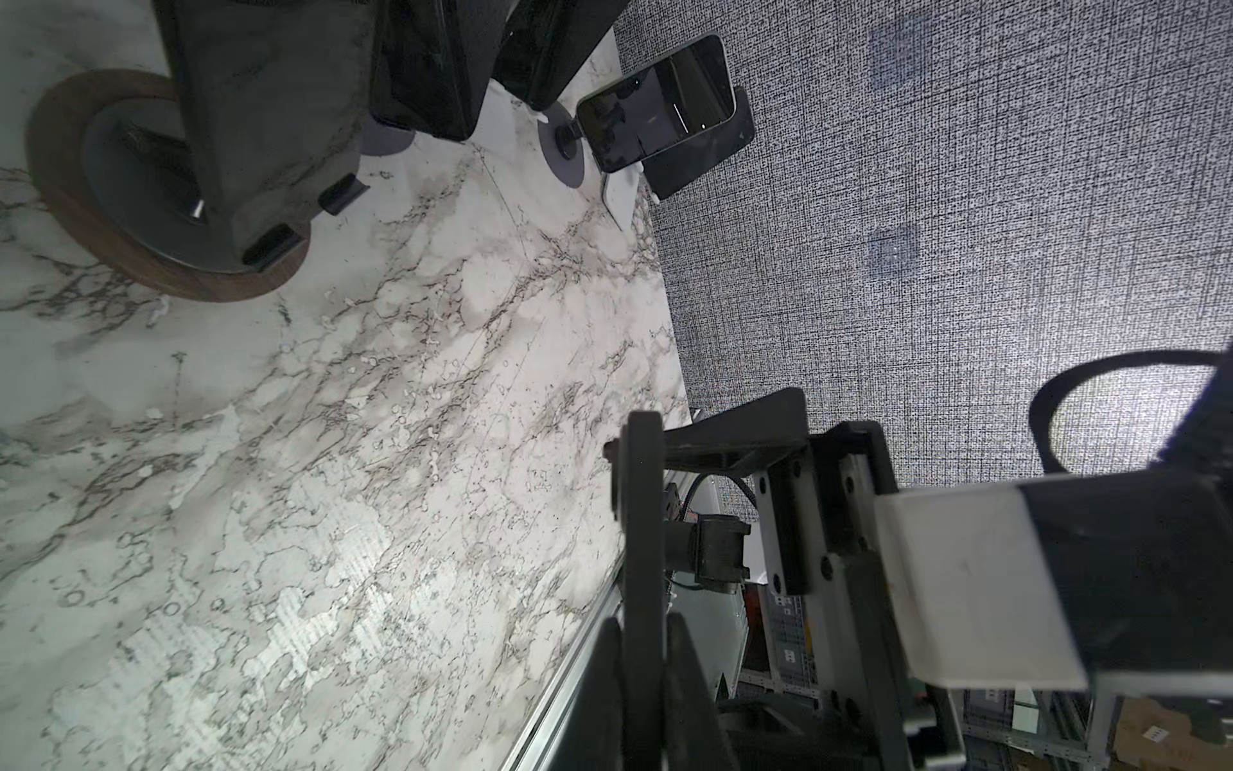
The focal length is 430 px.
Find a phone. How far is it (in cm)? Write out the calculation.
Pixel: (674, 100)
Edges: (588, 141), (728, 72)
Span in pixels = sqrt((728 - 588)^2 + (141 - 72)^2) = 156 px
Physical span ≈ 14.3 cm
Distance = focal length * physical span / span in pixels = 430 * 14.3 / 156 = 39.4 cm
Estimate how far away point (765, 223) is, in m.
0.687
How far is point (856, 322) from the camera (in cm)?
69.0
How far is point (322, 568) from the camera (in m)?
0.245
